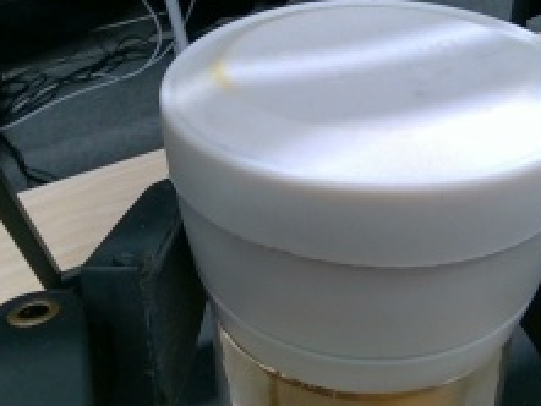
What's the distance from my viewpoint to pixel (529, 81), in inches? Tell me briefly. Pixel (529, 81) lies at roughly 2.6 in from the camera.
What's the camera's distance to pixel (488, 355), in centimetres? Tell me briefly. Pixel (488, 355) lies at roughly 7.4 cm from the camera.
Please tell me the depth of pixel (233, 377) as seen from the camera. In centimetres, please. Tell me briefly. The estimated depth of pixel (233, 377) from the camera is 8.5 cm.
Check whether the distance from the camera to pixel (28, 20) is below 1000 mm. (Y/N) N
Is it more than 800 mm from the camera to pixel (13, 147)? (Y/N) Y
